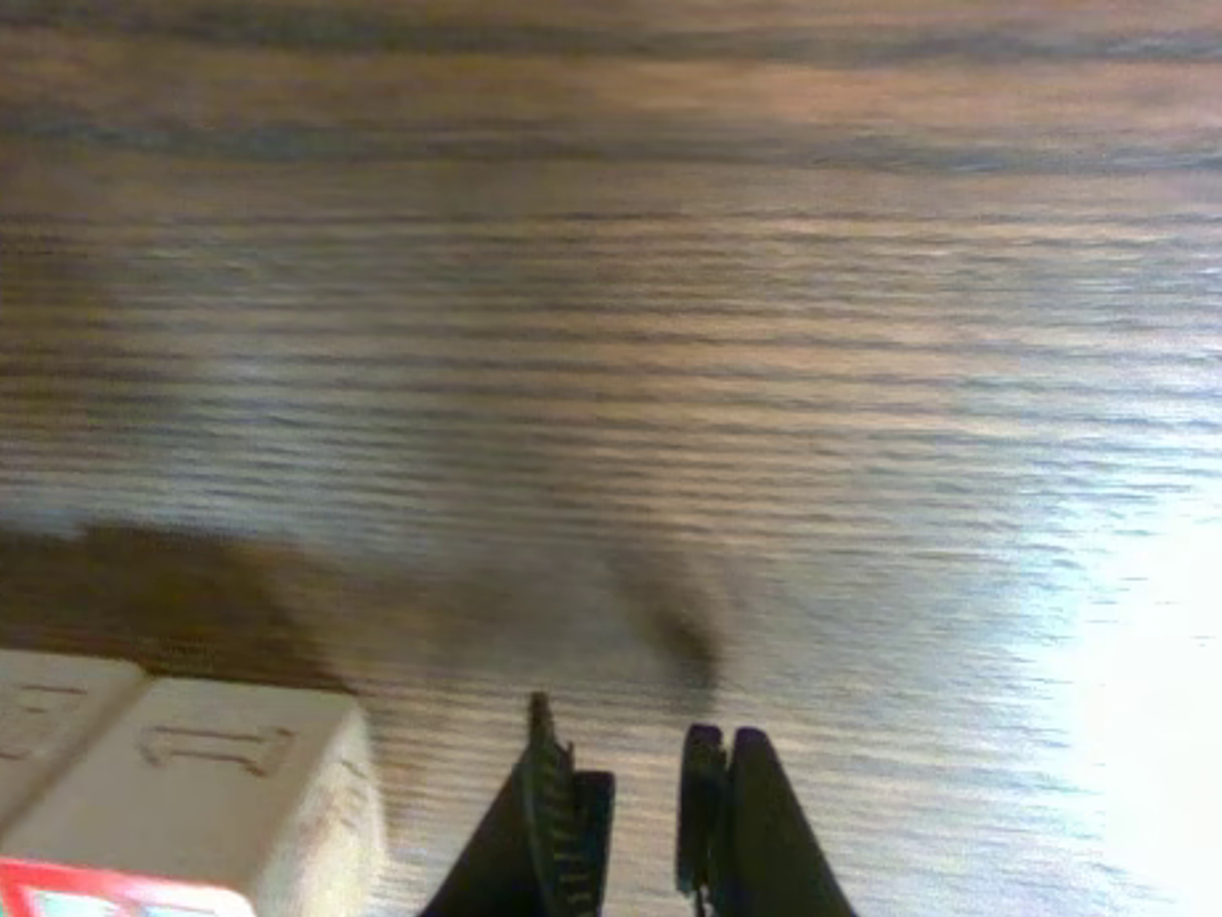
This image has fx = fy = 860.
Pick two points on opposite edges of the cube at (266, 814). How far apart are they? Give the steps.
Physical span ≈ 3.9 cm
Edge pixels: (96, 744), (380, 861)
Span in the image = sqrt((380 - 96)^2 + (861 - 744)^2) = 307 px
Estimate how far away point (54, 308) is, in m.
0.096
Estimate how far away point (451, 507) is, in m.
0.098
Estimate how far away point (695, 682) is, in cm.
10.3
